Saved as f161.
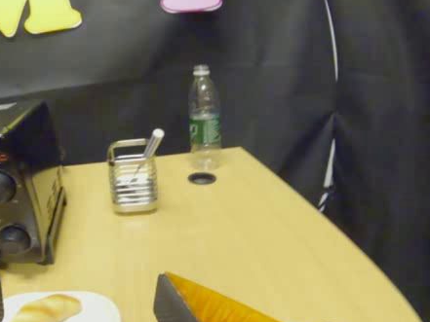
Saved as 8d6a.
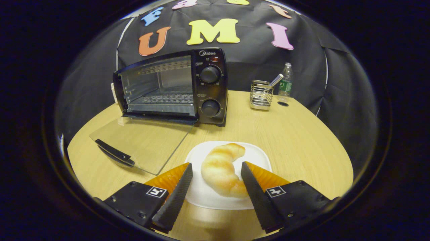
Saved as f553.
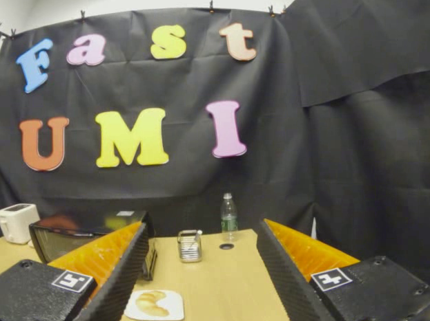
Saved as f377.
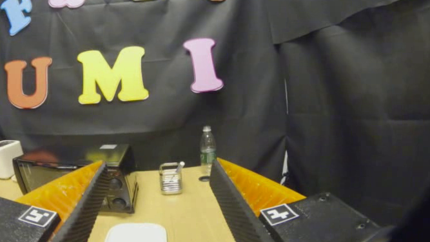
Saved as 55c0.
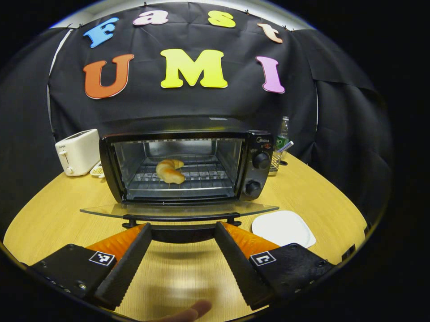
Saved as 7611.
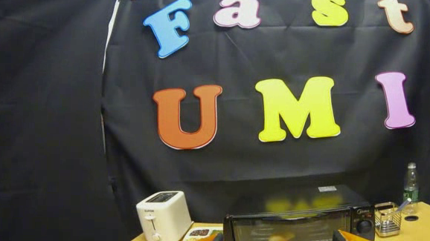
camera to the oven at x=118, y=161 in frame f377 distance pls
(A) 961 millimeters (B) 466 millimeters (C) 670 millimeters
(B) 466 millimeters
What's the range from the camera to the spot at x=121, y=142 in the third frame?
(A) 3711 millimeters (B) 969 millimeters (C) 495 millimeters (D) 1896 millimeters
(B) 969 millimeters
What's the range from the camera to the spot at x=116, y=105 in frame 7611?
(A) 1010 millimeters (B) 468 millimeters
(A) 1010 millimeters
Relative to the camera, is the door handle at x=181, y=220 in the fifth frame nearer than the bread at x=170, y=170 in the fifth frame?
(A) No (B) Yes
(B) Yes
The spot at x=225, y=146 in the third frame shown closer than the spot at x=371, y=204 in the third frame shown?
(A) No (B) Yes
(A) No
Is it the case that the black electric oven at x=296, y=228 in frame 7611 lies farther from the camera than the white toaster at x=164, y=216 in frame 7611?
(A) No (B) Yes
(A) No
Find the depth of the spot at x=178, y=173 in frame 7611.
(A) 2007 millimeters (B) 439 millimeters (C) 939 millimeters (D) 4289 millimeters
(C) 939 millimeters
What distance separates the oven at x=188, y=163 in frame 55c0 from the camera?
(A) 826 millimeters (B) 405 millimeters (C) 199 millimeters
(B) 405 millimeters
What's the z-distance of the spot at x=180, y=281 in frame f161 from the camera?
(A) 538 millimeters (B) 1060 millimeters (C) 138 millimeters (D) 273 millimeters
(C) 138 millimeters
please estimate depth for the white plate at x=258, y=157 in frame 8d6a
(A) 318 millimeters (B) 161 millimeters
(B) 161 millimeters
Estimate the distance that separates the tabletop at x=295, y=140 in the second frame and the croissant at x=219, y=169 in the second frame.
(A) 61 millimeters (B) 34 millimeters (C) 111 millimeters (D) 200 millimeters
(D) 200 millimeters
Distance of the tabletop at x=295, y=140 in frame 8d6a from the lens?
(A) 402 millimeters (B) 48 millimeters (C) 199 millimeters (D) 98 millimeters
(C) 199 millimeters
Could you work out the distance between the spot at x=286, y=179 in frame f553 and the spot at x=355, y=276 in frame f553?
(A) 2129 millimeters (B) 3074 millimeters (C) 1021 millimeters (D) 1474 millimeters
(C) 1021 millimeters
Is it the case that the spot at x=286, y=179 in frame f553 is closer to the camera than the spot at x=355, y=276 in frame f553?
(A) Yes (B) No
(B) No
